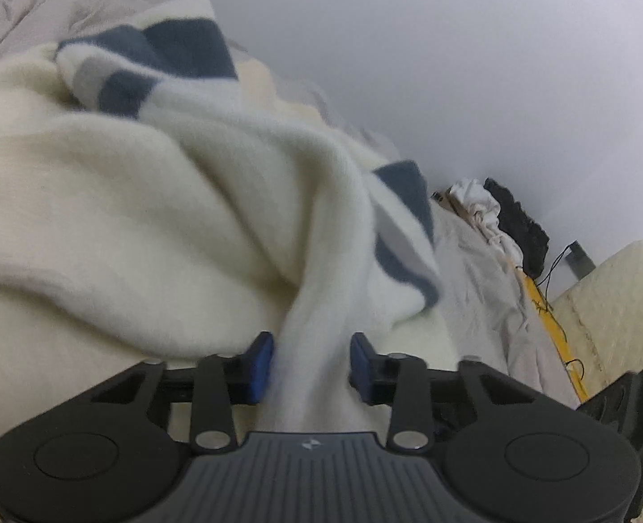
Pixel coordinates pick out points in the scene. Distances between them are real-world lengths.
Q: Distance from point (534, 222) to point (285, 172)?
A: Around 140.5 centimetres
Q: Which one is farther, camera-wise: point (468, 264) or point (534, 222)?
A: Point (534, 222)
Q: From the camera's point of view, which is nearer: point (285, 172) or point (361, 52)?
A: Point (285, 172)
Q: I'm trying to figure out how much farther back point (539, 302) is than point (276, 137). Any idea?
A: Around 66.4 centimetres
